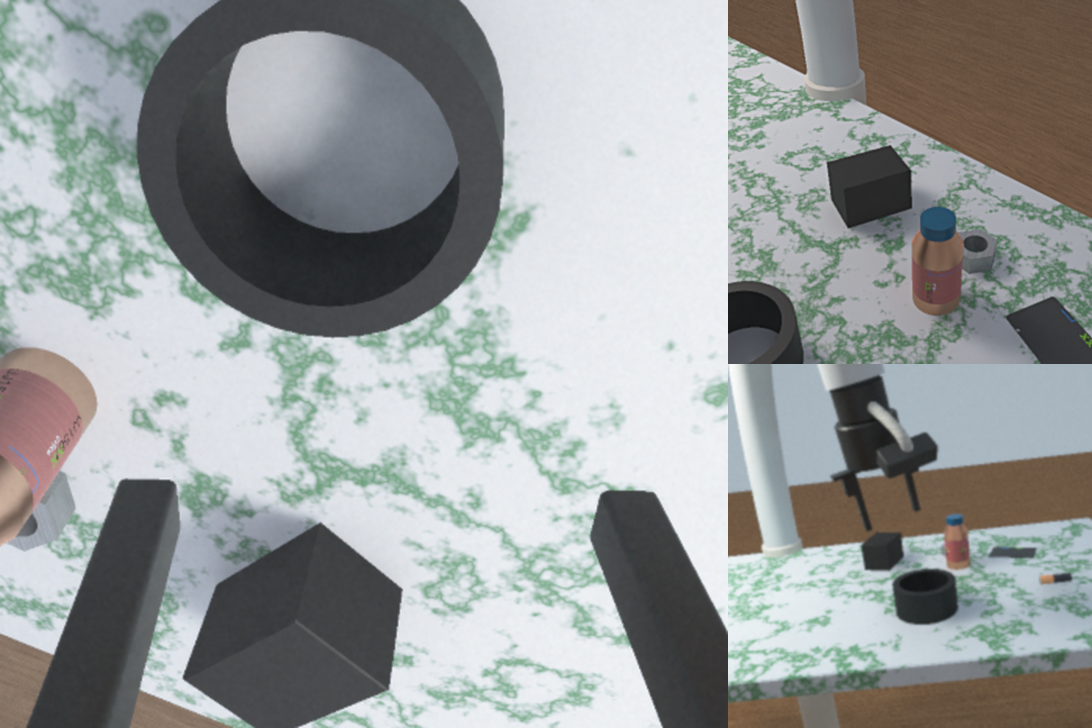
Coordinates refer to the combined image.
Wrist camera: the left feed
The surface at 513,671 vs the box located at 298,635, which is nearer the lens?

Looks like the box located at 298,635.

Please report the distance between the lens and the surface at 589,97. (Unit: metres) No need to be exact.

It's 0.24 metres away.

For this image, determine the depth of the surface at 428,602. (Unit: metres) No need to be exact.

It's roughly 0.38 metres from the lens.

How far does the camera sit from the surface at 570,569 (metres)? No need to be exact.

It's 0.35 metres away.

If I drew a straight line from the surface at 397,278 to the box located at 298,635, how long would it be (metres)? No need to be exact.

It's about 0.16 metres.

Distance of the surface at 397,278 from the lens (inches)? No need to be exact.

Somewhere near 9 inches.

